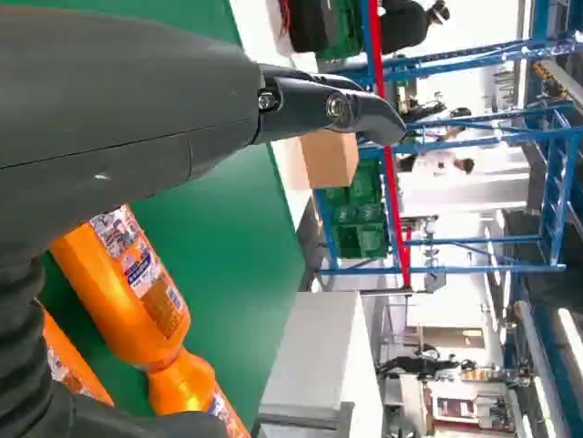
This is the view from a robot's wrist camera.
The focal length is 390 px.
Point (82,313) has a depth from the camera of 37 cm.
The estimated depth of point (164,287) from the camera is 39 cm.
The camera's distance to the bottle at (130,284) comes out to 36 cm.
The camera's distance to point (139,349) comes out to 37 cm.
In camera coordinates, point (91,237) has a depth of 33 cm.
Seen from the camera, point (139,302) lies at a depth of 36 cm.
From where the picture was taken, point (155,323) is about 37 cm away.
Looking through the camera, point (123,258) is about 35 cm away.
